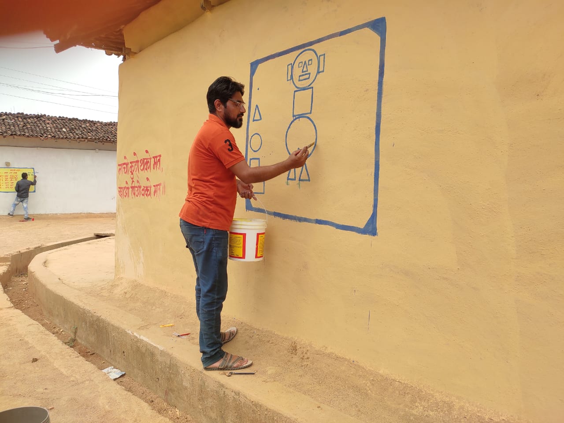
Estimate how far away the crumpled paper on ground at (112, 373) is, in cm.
348.0
